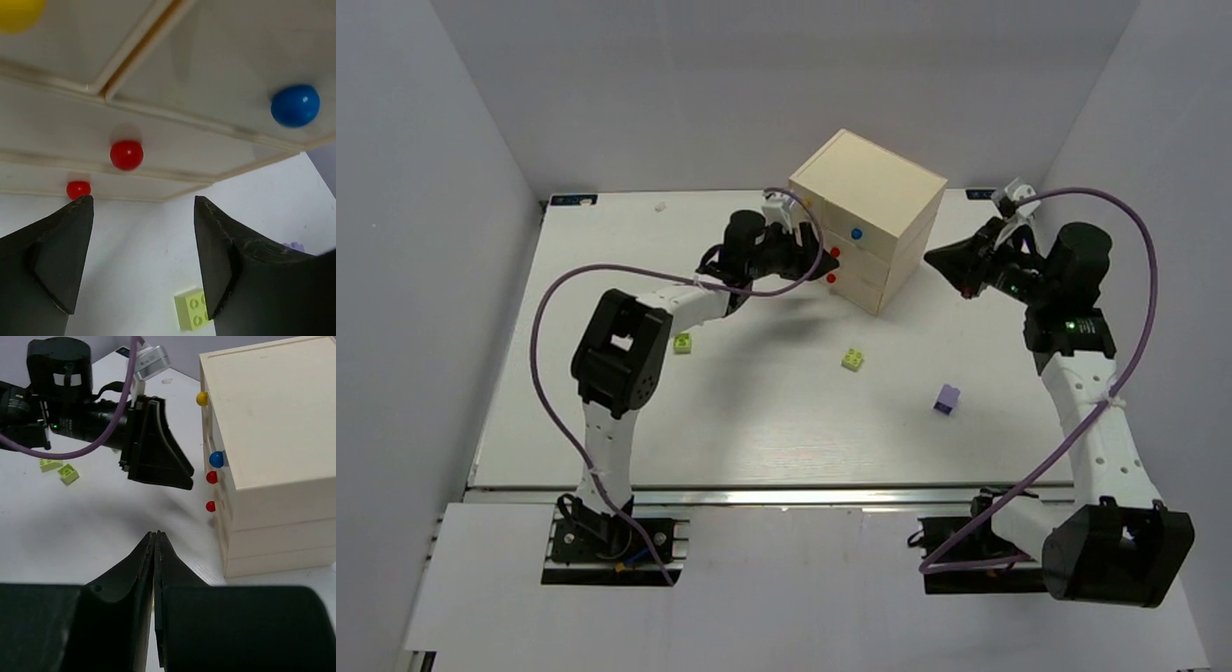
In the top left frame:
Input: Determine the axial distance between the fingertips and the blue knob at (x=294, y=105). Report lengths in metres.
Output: 0.010 metres.
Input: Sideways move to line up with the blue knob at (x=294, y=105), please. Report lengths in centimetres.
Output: Right: 6.3 centimetres.
